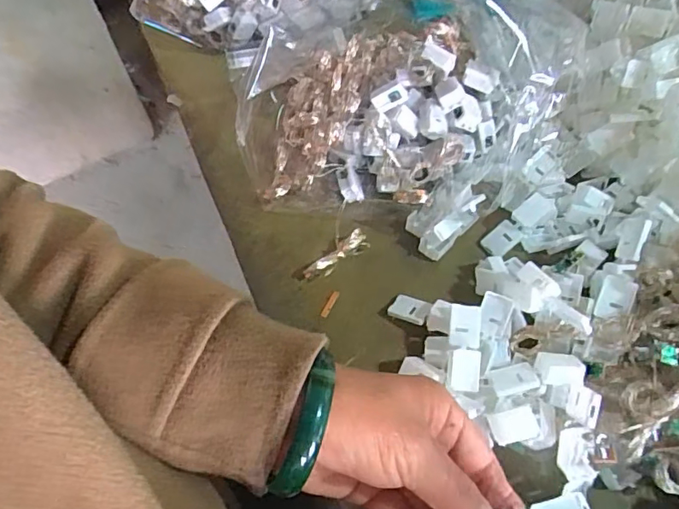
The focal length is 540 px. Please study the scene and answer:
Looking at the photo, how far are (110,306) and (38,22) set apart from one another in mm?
949

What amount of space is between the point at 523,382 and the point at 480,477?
0.227 ft

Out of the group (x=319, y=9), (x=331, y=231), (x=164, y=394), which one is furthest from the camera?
(x=319, y=9)

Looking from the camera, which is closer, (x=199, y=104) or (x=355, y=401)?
(x=355, y=401)

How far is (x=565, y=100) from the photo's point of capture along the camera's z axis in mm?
425

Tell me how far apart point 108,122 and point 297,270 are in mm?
996

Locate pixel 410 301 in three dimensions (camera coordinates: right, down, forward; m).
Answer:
(0.049, 0.033, 0.368)

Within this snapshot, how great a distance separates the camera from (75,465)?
0.177 m

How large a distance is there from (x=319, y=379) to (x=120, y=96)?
1.147 metres

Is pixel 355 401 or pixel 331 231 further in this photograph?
pixel 331 231

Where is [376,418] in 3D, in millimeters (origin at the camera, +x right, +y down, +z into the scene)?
(17, 74, 241)

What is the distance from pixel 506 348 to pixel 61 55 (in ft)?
3.400

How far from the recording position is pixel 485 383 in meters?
0.332

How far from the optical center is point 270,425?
0.778 ft

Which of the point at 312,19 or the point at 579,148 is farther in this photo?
the point at 312,19

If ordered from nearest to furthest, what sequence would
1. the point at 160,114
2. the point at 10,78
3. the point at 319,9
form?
1. the point at 319,9
2. the point at 10,78
3. the point at 160,114

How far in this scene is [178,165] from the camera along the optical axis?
1.310 meters

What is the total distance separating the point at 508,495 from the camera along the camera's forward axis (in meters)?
0.269

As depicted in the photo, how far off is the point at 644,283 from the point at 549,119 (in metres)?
0.161

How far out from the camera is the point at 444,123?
1.291 feet

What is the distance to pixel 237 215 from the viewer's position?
16.30 inches

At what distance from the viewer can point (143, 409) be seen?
0.244 metres

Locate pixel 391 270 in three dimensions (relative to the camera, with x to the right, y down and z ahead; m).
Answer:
(0.038, 0.012, 0.391)
